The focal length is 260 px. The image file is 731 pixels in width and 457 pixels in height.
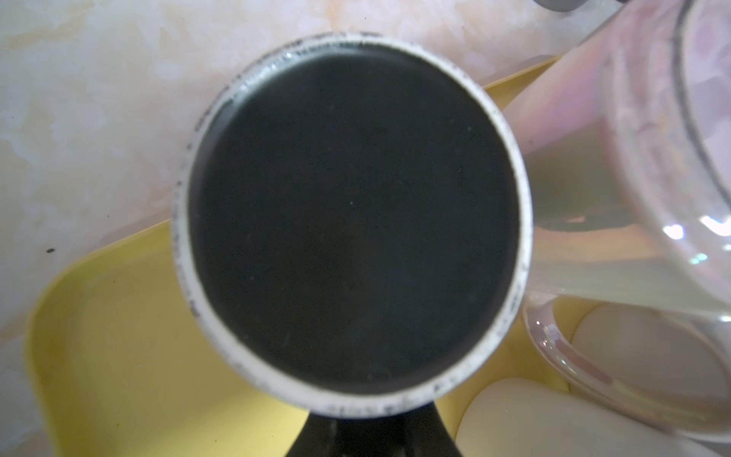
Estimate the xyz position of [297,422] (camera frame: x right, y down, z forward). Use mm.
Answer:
(-38, 99, 132)

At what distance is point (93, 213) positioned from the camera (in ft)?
0.438

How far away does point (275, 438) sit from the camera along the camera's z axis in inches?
5.08

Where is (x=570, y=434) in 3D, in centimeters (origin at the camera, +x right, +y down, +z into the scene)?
(7.6, 7.7, 9.7)

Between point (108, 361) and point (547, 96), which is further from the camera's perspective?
point (108, 361)

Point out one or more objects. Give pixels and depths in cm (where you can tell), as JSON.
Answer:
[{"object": "black mug", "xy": [352, 213]}, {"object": "pink mug", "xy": [633, 178], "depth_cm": 5.7}]

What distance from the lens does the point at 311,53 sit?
0.062m

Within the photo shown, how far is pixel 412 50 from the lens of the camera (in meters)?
0.062

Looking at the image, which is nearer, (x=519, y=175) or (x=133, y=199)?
(x=519, y=175)

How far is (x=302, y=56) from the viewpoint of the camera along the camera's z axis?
62mm

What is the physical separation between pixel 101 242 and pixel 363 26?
0.200 meters

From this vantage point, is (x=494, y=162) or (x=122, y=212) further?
(x=122, y=212)

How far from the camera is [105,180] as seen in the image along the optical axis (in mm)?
137

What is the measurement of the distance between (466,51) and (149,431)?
28.6 cm

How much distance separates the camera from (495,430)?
125 mm

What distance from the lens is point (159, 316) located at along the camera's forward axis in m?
0.128

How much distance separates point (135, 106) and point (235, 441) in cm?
17.8
